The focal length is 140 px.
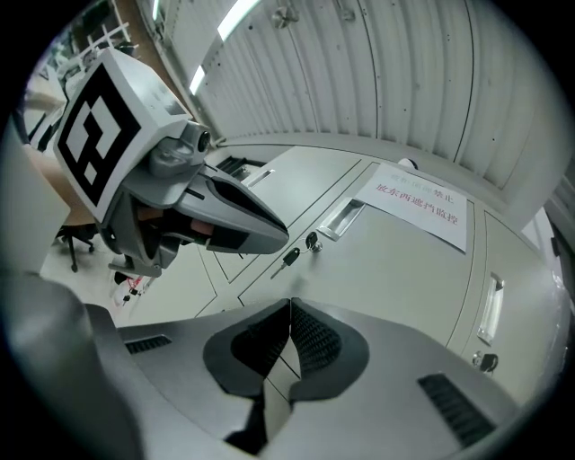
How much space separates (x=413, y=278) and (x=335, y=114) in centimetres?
167.8

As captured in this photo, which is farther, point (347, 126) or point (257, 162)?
point (257, 162)

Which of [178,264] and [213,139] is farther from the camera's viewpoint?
[213,139]

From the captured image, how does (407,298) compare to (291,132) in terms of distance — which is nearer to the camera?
(407,298)

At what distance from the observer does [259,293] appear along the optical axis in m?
0.192

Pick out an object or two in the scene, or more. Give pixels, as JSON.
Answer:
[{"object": "key", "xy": [290, 257]}]

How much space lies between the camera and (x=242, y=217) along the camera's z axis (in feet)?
0.318

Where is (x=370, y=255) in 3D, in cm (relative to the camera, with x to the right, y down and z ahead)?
(11.4, 3.4, 17.6)

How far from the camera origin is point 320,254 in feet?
0.661

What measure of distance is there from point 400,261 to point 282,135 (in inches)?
92.60

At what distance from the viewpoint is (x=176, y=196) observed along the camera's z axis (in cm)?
6.7

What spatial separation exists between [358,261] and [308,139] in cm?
178.9

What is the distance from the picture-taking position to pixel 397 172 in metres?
0.256

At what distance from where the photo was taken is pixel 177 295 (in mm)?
234

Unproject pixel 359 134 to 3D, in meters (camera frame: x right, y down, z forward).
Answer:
(0.720, -1.006, 1.144)

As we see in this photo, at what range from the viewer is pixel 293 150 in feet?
1.540

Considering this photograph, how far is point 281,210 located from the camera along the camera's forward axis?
0.941ft

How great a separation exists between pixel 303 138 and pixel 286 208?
5.729 feet
